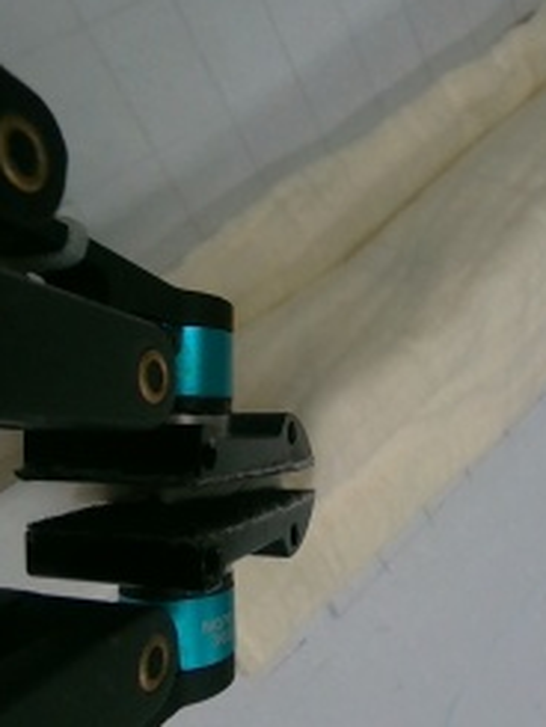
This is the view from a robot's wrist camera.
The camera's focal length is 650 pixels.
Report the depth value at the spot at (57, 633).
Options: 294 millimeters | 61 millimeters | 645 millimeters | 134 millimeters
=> 61 millimeters
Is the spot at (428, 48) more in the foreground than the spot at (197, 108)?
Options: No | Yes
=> No
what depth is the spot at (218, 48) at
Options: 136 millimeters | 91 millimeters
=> 136 millimeters
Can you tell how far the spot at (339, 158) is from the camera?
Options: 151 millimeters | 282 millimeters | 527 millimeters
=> 151 millimeters
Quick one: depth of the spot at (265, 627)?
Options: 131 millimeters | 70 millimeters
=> 131 millimeters
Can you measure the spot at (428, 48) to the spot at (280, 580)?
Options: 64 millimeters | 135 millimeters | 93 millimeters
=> 135 millimeters
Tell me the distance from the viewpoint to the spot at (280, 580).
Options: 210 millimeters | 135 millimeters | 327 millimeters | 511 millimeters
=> 135 millimeters
